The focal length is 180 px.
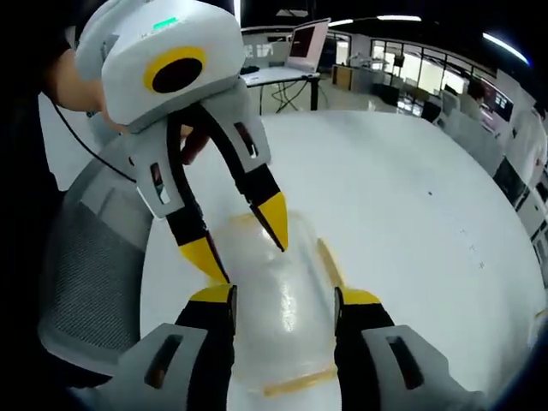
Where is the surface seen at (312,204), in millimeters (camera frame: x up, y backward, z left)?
(8, -303, -52)

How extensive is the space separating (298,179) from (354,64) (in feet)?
18.609

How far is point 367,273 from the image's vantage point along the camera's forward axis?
216 mm

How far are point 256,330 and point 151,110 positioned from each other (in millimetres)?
226

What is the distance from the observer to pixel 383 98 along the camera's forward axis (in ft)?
11.296

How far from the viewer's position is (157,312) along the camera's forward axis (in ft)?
0.600

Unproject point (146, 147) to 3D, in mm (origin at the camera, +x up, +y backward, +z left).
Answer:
(37, -84, 82)

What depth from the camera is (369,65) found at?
349.0 centimetres

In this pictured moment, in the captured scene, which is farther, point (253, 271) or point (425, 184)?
point (425, 184)

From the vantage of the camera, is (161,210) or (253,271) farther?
(253,271)

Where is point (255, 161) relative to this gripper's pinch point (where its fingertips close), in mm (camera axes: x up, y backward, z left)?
(87, 11, 28)

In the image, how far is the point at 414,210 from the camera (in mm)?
282

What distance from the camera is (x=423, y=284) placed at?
0.189 metres

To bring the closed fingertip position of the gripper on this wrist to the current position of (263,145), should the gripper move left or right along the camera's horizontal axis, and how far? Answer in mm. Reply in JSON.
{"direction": "left", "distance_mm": 23}

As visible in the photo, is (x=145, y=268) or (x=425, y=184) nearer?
(x=145, y=268)

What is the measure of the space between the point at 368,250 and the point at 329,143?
30.7 centimetres

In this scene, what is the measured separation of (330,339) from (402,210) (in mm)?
254

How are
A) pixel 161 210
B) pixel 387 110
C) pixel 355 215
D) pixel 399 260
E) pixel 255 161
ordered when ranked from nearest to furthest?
1. pixel 161 210
2. pixel 255 161
3. pixel 399 260
4. pixel 355 215
5. pixel 387 110

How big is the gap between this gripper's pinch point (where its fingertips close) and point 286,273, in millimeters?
102

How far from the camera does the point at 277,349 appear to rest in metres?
0.160

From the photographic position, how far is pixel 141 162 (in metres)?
0.085

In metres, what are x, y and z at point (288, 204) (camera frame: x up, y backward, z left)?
(0.008, -0.304, -0.012)

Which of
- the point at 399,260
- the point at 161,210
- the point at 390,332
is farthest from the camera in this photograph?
the point at 399,260

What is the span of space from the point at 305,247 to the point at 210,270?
0.159 m

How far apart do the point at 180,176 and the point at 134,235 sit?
0.973 ft

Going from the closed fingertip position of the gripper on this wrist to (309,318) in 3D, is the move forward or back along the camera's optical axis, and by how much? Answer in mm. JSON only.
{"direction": "forward", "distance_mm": 56}

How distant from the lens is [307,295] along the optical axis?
0.668 feet
